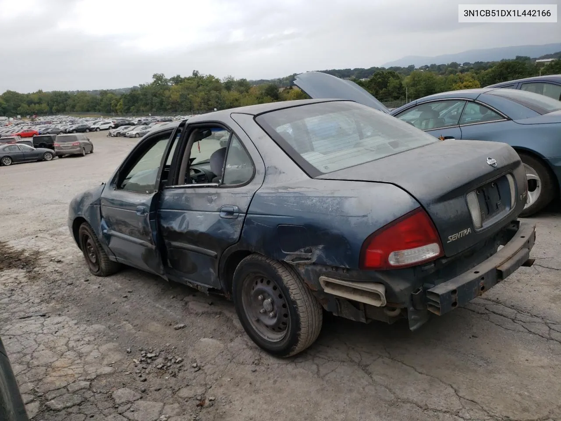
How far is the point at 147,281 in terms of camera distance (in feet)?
16.1

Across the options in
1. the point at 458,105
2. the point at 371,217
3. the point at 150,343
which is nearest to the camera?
the point at 371,217

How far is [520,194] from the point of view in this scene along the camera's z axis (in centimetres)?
311

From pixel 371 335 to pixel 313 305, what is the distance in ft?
2.29

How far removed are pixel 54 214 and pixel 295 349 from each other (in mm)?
7860

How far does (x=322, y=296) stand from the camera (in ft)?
8.93

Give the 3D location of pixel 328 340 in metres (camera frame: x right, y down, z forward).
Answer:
(0.34, 0.91, 3.25)

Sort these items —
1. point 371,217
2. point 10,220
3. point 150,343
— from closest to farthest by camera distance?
point 371,217, point 150,343, point 10,220

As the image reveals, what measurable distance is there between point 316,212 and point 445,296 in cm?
80

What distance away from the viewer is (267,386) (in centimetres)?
282

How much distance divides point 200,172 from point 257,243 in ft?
4.03

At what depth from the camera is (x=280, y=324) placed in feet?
9.93

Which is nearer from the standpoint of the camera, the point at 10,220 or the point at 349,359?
the point at 349,359

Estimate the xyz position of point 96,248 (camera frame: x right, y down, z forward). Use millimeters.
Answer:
(-2025, 421, 5070)

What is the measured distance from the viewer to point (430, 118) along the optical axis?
6379 millimetres

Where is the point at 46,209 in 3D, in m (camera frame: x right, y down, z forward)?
(-5.01, -0.02, 9.87)

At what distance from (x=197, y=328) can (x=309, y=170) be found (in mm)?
1677

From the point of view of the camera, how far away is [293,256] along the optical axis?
2695 mm

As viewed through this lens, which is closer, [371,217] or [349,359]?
[371,217]

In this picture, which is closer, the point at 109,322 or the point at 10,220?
the point at 109,322

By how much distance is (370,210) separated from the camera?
2.38 meters

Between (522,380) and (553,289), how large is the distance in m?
1.39

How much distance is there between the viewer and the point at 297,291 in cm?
279
